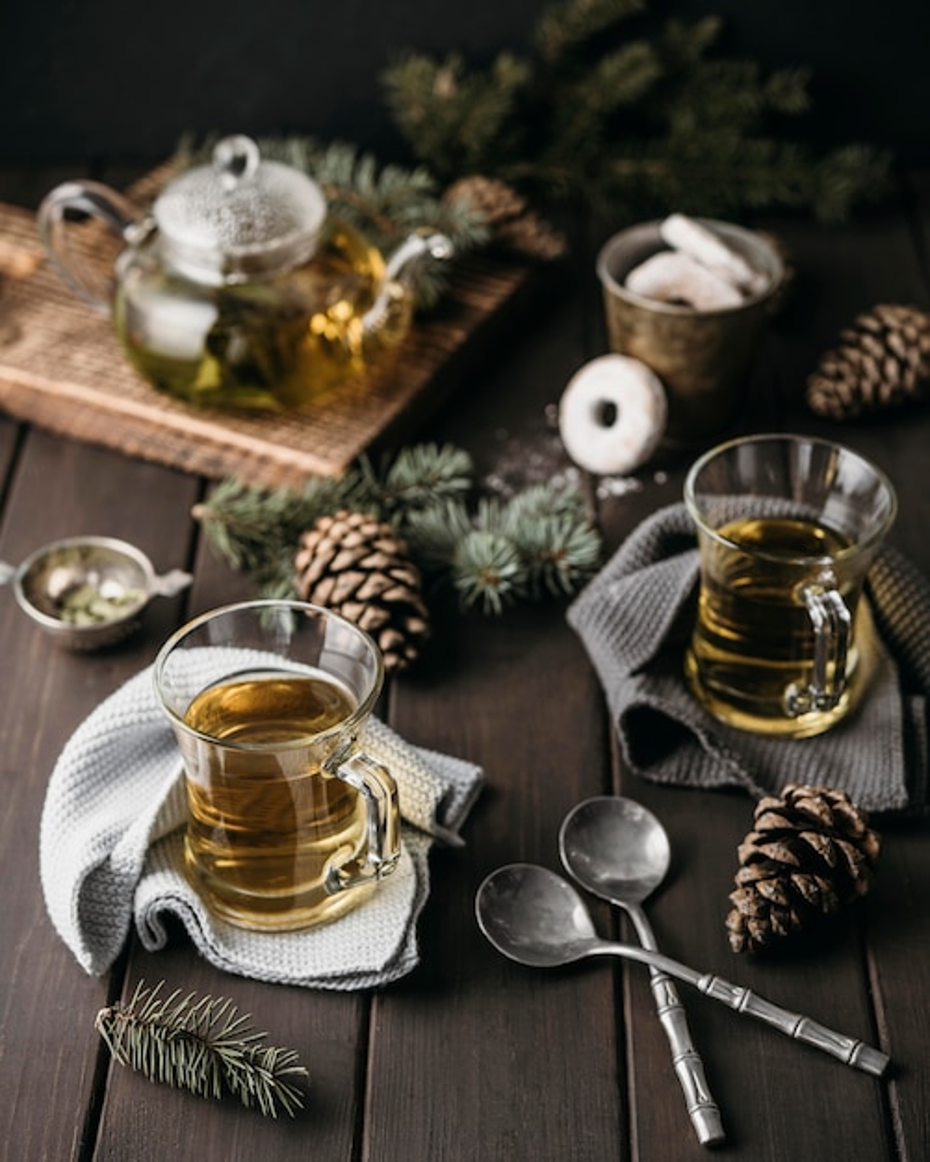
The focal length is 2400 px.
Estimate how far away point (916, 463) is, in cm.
110.1
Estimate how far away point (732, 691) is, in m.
0.946
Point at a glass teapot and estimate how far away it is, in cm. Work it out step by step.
Position in the image: (240, 281)
Edge pixels: (43, 240), (411, 318)
Span in the image = sqrt((411 - 43)**2 + (318 - 240)**2) = 376 px
Actual span ~ 17.0 cm
Depth = focal length * actual span / span in the image = 2400 * 17.0 / 376 = 108.5 cm
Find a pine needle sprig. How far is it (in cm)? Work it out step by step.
Position in the image: (424, 522)
Edge pixels: (193, 511), (598, 541)
Span in the image = sqrt((598 - 193)**2 + (541 - 511)**2) = 406 px
Actual span ~ 17.5 cm
Depth = focal length * actual span / span in the image = 2400 * 17.5 / 406 = 103.4 cm
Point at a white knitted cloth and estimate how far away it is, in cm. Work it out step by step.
Position in the image: (145, 854)
Edge pixels: (41, 828), (427, 888)
Span in the image = sqrt((427 - 41)**2 + (888 - 828)**2) = 391 px
Actual span ~ 14.2 cm
Depth = focal length * actual span / span in the image = 2400 * 14.2 / 391 = 87.2 cm
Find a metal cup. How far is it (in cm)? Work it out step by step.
Position in the image: (689, 333)
Edge pixels: (656, 221), (719, 433)
Span in the image = sqrt((719 - 656)**2 + (433 - 221)**2) = 221 px
Actual span ~ 10.0 cm
Depth = focal length * actual span / span in the image = 2400 * 10.0 / 221 = 108.6 cm
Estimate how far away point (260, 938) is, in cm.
86.1
